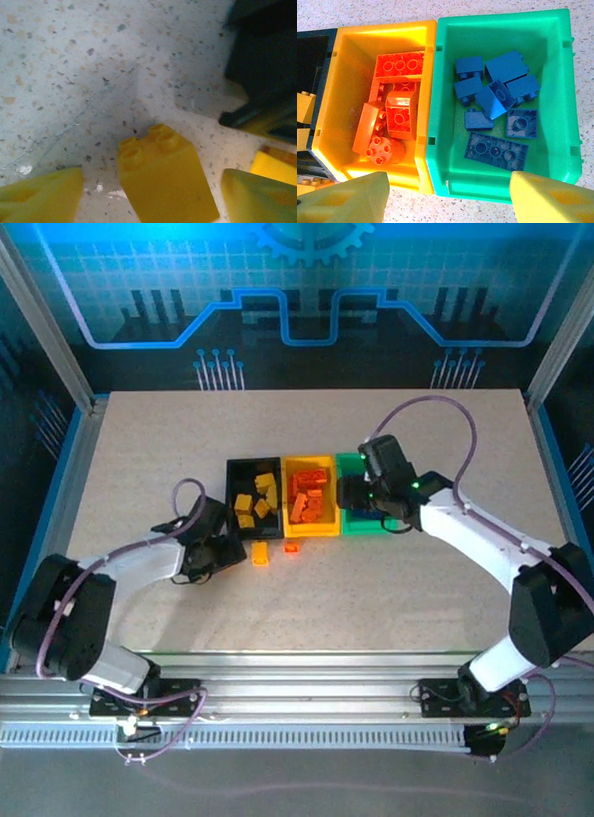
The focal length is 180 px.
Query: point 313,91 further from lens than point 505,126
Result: Yes.
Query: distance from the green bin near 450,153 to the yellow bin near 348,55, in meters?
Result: About 0.166m.
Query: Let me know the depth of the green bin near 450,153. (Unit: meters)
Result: About 0.214m.
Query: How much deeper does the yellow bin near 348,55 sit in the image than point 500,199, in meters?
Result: About 0.034m.
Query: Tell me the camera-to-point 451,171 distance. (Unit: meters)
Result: About 0.212m.
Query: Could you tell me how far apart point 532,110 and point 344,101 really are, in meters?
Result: About 0.213m.
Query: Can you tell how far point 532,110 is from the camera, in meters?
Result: About 0.199m.
